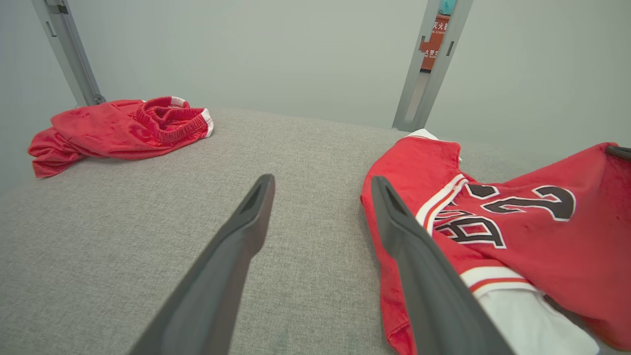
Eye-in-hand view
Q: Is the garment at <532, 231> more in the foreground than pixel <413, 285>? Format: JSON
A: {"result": false}
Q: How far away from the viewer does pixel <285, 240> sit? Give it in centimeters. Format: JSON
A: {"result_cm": 22.4}
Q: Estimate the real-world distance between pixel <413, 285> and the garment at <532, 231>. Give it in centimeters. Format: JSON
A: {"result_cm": 21.8}
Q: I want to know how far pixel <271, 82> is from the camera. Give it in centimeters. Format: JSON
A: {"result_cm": 71.0}
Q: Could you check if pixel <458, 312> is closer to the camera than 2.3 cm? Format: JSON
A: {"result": false}
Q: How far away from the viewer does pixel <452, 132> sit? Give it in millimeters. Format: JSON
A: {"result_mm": 743}
